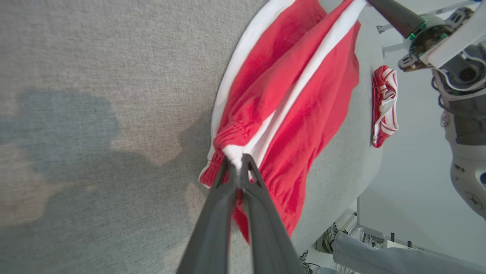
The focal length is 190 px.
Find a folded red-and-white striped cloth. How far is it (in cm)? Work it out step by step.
Pixel: (385, 104)
Endpoints: (385, 65), (385, 140)
Size in the image = 140 - 65 = 75 px
Physical size ~ 18.3 cm
Distance from the camera = focal length * physical size / size in the image = 190 * 18.3 / 75 = 46.4 cm
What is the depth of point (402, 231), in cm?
111.9
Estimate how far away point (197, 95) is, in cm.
15.1
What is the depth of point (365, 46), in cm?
42.1
